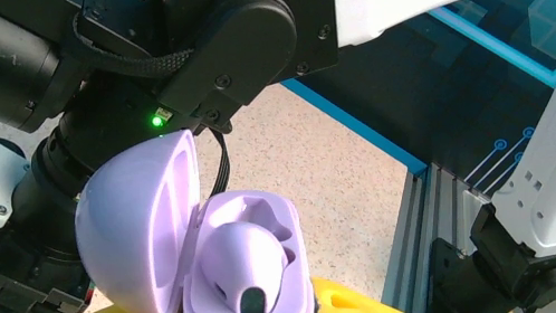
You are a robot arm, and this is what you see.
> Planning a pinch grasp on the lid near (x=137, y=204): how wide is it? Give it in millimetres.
I'd estimate 18 millimetres.
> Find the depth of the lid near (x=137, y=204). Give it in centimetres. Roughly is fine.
I'd estimate 6 centimetres.
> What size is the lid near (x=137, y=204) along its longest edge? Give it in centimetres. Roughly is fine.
3 centimetres.
